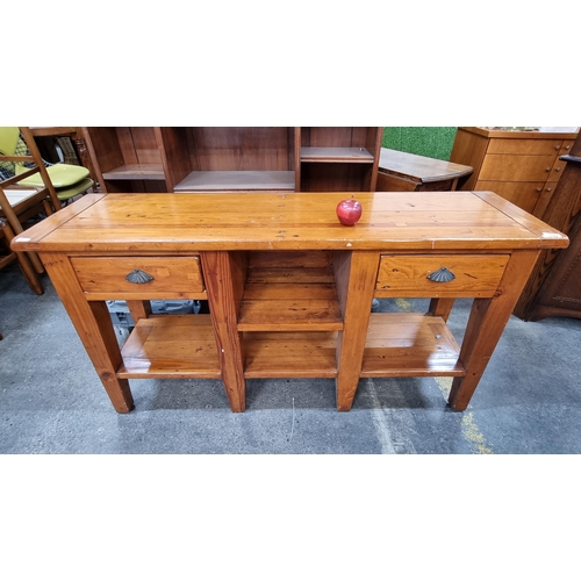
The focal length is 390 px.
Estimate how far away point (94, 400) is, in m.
1.491
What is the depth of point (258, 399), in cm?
150.3
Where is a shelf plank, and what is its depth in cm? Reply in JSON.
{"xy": [237, 181], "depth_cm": 173.6}
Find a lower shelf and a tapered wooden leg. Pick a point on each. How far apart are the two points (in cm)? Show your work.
Lower shelf: pixel (292, 351), depth ≈ 144.2 cm
Tapered wooden leg: pixel (91, 329), depth ≈ 120.7 cm
Gap across the image ≈ 63.8 cm
Depth gap = 144.2 - 120.7 = 23.5 cm
Straight-line distance = √(gap across the image² + depth gap²) = √(63.8² + 23.5²) = 68.0 cm
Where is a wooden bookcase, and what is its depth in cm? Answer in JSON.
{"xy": [236, 157], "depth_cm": 188.5}
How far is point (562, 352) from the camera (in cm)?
170.8
